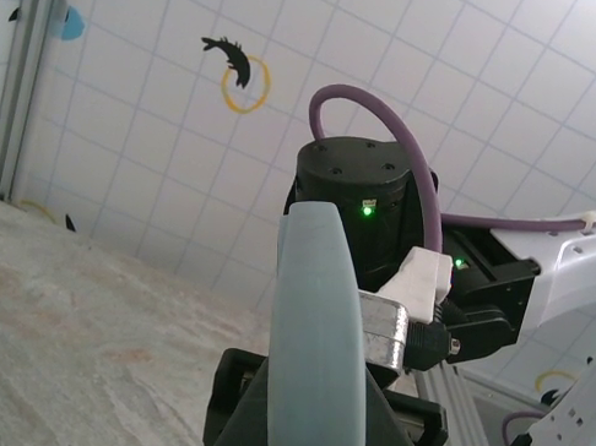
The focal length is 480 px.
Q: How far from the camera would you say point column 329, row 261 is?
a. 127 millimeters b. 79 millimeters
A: b
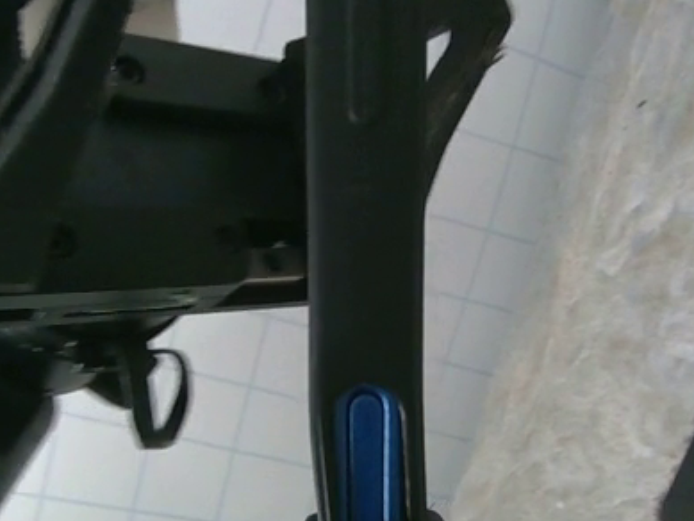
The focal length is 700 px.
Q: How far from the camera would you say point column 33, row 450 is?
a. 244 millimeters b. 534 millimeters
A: a
